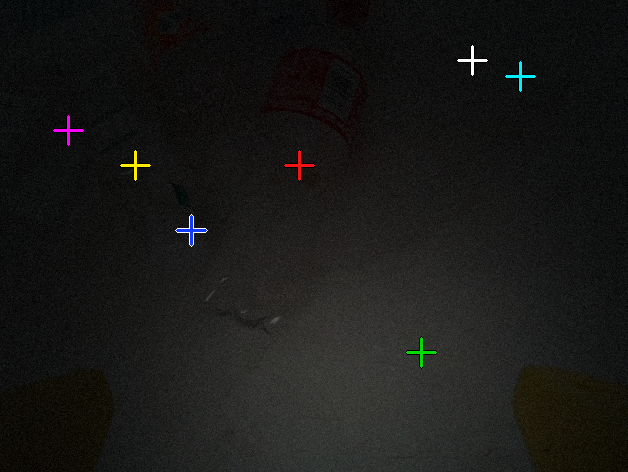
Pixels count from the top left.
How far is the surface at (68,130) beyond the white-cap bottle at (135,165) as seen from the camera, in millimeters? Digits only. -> 105
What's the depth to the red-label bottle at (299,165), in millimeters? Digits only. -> 223
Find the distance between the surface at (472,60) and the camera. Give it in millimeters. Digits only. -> 280
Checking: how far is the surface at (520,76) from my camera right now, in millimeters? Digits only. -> 266
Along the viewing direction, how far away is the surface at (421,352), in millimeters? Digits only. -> 222
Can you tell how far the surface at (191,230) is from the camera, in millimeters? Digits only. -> 249
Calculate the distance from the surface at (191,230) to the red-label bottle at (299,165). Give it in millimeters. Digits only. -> 81
